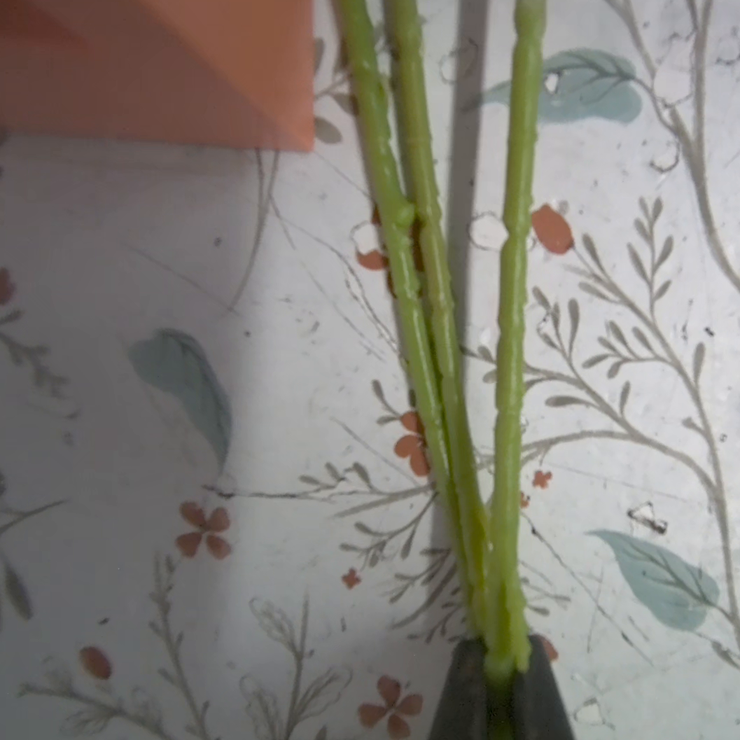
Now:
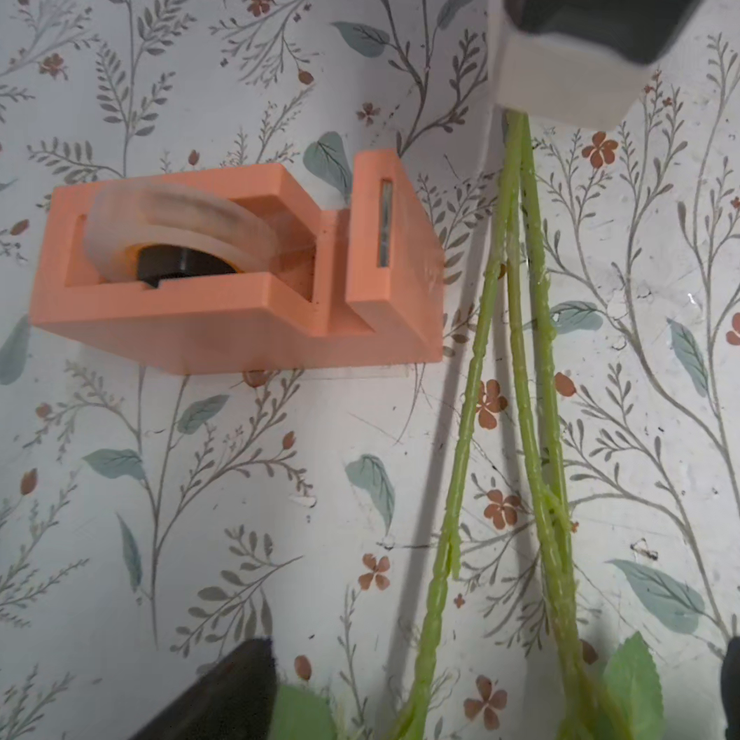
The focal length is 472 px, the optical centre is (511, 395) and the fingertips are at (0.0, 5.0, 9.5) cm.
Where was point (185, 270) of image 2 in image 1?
out of view
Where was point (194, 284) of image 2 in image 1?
out of view
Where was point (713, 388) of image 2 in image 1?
out of view
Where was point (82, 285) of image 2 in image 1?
out of view
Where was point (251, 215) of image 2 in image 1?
out of view
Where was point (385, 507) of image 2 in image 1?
[213, 427]
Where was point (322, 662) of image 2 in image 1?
[127, 656]
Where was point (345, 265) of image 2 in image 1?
out of view
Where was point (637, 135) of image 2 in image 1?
out of view
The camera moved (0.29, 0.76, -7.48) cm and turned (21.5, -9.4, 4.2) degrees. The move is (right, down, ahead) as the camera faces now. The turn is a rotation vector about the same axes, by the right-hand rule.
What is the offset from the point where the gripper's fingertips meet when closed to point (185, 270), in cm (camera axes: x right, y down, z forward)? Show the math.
Same point in image 1: out of view, so can't triangulate
Depth ≈ 12.4 cm
Right of the camera ≈ -8.5 cm
Down from the camera ≈ -3.1 cm
From the fingertips = (right, down, depth) − fingertips = (-8.5, -3.1, 12.4) − (0.0, 5.0, 9.5) = (-8.5, -8.1, 2.9) cm
If I closed now, would that point be between the fingertips? no
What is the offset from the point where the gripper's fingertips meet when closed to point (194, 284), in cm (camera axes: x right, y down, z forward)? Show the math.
Same point in image 1: out of view, so can't triangulate
Depth ≈ 12.4 cm
Right of the camera ≈ -8.3 cm
Down from the camera ≈ -2.7 cm
From the fingertips = (right, down, depth) − fingertips = (-8.3, -2.7, 12.4) − (0.0, 5.0, 9.5) = (-8.3, -7.7, 2.9) cm
If I closed now, would that point be between the fingertips? no
